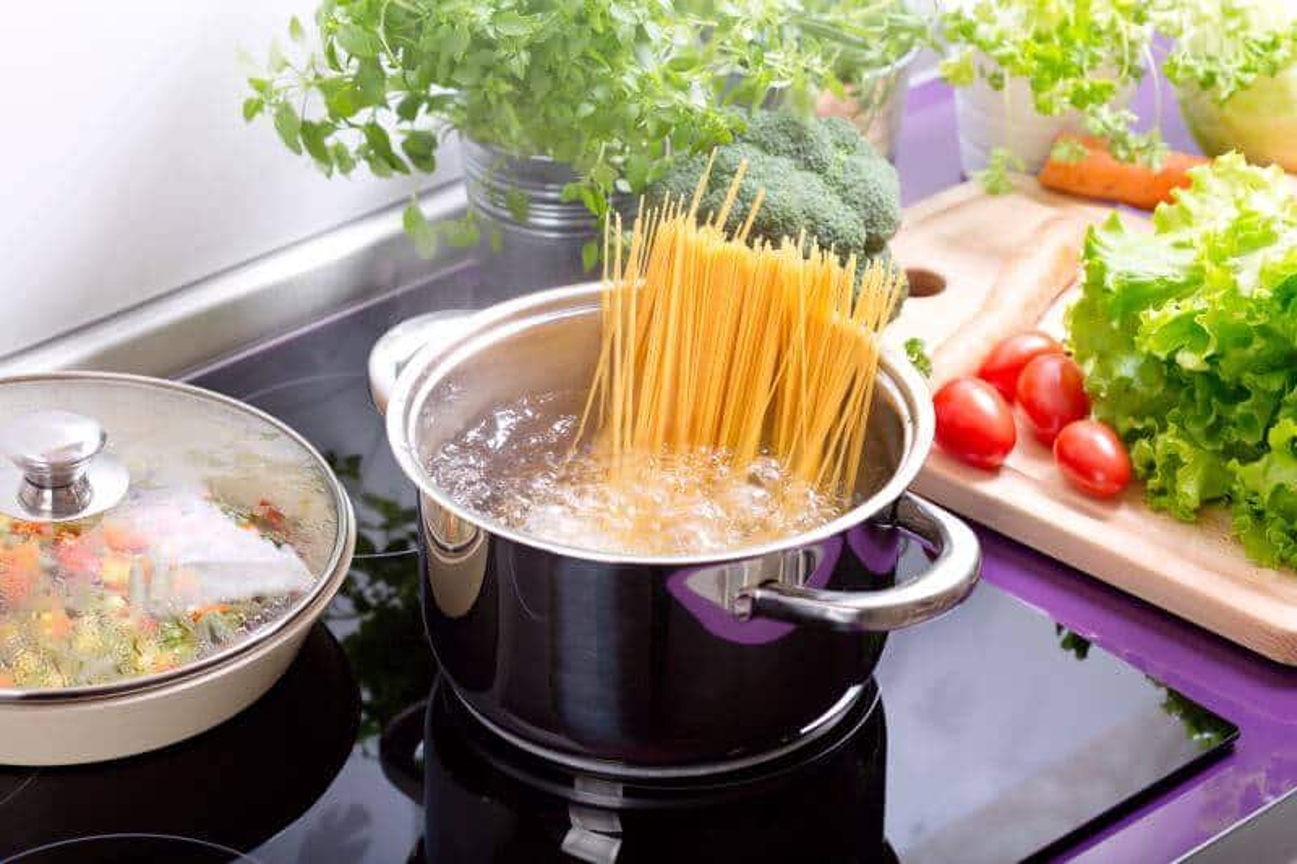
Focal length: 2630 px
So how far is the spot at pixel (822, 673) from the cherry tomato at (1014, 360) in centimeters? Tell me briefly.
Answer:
Straight line: 32.0 centimeters.
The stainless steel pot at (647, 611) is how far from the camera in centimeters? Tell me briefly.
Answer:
92.8 centimeters.
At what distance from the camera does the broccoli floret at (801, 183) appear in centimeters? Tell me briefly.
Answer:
Around 120.7 centimeters.
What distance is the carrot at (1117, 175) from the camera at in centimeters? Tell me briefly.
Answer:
Depth: 143.4 centimeters.
